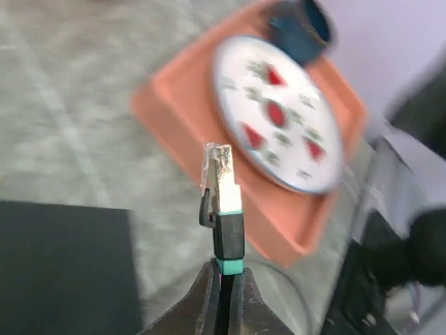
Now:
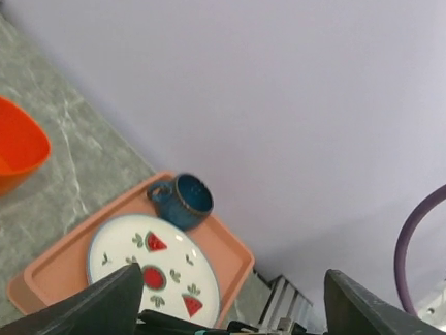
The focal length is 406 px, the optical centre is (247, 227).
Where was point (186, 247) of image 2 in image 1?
[305, 86]
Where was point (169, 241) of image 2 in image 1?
[289, 76]
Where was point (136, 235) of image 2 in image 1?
[257, 63]
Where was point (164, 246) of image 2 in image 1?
[284, 81]
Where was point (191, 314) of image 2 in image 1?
[317, 161]
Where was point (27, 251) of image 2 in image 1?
[142, 64]
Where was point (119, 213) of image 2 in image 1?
[236, 34]
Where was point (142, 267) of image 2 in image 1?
[265, 100]
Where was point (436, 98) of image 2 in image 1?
out of view
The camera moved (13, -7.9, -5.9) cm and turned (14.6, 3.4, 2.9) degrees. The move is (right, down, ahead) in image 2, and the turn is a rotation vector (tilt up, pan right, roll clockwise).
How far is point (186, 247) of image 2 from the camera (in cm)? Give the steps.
In image 1: (305, 86)
Lens distortion: small
With the camera's turn undone = (305, 86) rotated by (-14.6, -3.4, -2.9) degrees = (274, 193)
Disparity in x = 274 - 186 = 88 px
Pixels from centre = 274 - 247 = 27 px
Depth = (focal length * move right - pixels from centre * move ahead) / disparity = (406 * 13 - 27 * (-5.9)) / 88 = (5278 - (-159.3)) / 88 = 5437.3 / 88 = 61.8 cm
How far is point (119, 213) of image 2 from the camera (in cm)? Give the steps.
In image 1: (236, 34)
Lens distortion: small
With the camera's turn undone = (236, 34) rotated by (-14.6, -3.4, -2.9) degrees = (207, 150)
Disparity in x = 207 - 119 = 88 px
Pixels from centre = 207 - 247 = -40 px
Depth = (focal length * move right - pixels from centre * move ahead) / disparity = (406 * 13 - (-40) * (-5.9)) / 88 = (5278 - 236) / 88 = 5042 / 88 = 57.3 cm
